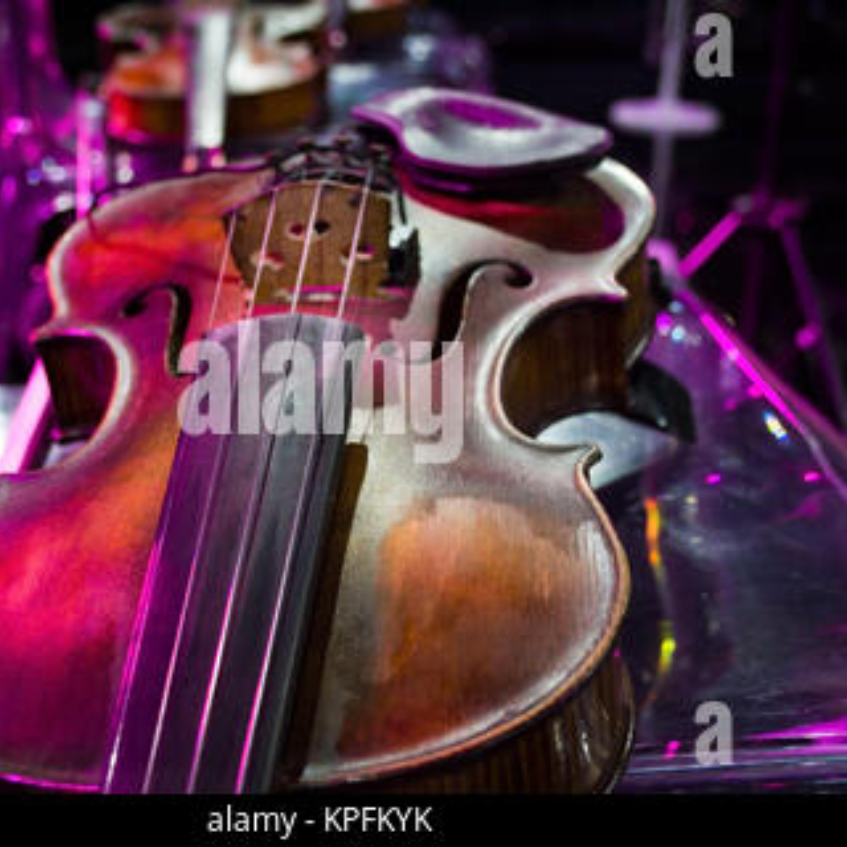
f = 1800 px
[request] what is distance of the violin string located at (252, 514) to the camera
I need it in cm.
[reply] 41.3 centimetres from the camera.
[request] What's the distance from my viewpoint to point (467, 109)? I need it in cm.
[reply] I'd estimate 61.5 centimetres.
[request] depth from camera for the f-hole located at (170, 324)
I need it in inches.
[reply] The camera is 20.6 inches from the f-hole located at (170, 324).
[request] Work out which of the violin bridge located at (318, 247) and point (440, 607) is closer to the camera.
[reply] point (440, 607)
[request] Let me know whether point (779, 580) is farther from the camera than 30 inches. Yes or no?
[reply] No.
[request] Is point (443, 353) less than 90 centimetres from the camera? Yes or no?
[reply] Yes.
